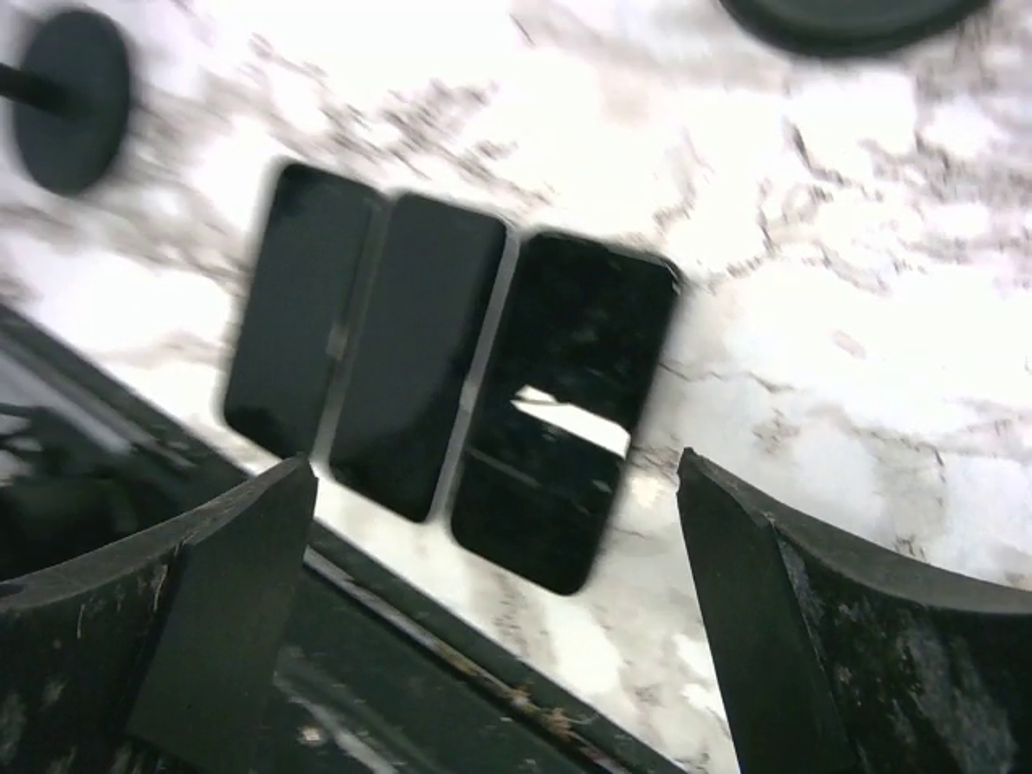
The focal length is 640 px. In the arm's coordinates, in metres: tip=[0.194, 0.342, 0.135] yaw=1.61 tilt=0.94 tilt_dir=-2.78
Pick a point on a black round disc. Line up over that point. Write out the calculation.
Black round disc: pixel (76, 49)
Going straight down, the gripper lands at: (620, 437)
Gap right in the picture ≈ -0.316 m
Gap up in the picture ≈ 0.221 m
Picture right, in the arm's axes = (cos(yaw), sin(yaw)) = (cos(1.61), sin(1.61)) = (-0.039, 0.999)
Picture up, in the arm's axes = (-sin(yaw), cos(yaw)) = (-0.999, -0.039)
Move = gap right × picture right + gap up × picture up = -0.316 × (-0.039, 0.999) + 0.221 × (-0.999, -0.039) = (-0.208, -0.324) m
Goal = tip + move = (0.194, 0.342) + (-0.208, -0.324) = (-0.014, 0.018) m
Length of the move = √((-0.208)² + (-0.324)²) = 0.385 m
Lined up already (within 0.02 m)? 0.385 ≥ 0.02, so no
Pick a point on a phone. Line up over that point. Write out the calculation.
Phone: pixel (589, 305)
Going straight down, the gripper lands at: (620, 437)
Gap right in the picture ≈ -0.012 m
Gap up in the picture ≈ 0.053 m
Picture right, in the arm's axes = (cos(yaw), sin(yaw)) = (cos(1.61), sin(1.61)) = (-0.039, 0.999)
Picture up, in the arm's axes = (-sin(yaw), cos(yaw)) = (-0.999, -0.039)
Move = gap right × picture right + gap up × picture up = -0.012 × (-0.039, 0.999) + 0.053 × (-0.999, -0.039) = (-0.052, -0.014) m
Goal = tip + move = (0.194, 0.342) + (-0.052, -0.014) = (0.142, 0.328) m
Length of the move = √((-0.052)² + (-0.014)²) = 0.054 m
Lined up already (within 0.02 m)? 0.054 ≥ 0.02, so no
